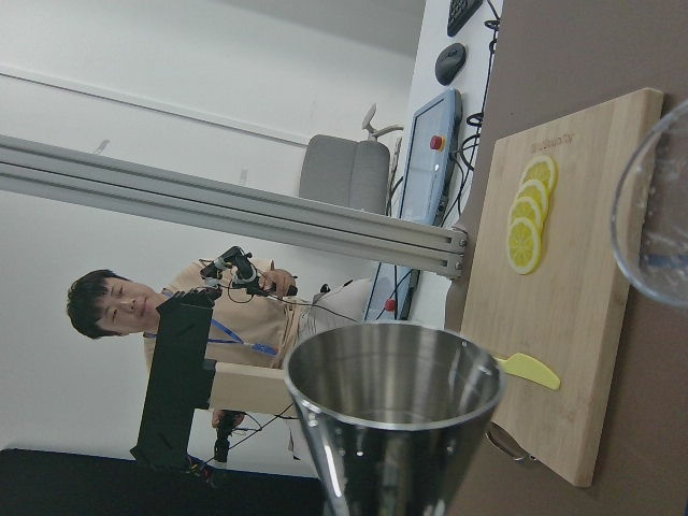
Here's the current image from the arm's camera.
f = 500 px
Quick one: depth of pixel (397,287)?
Roughly 112 cm
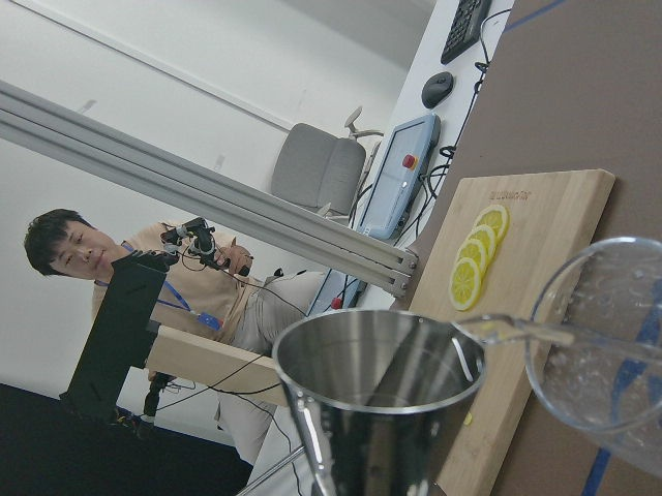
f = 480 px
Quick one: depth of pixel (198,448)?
Roughly 244 cm
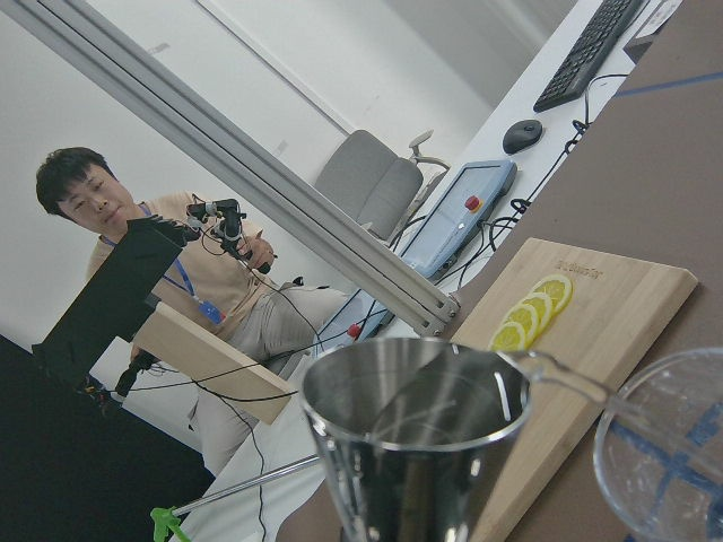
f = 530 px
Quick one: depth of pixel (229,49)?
Roughly 239 cm
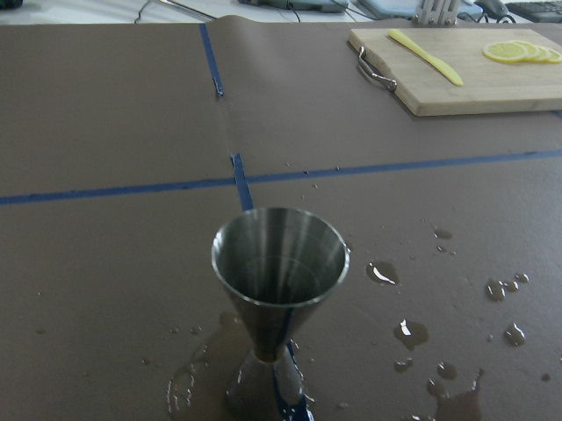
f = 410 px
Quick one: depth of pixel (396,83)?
Roughly 49 cm
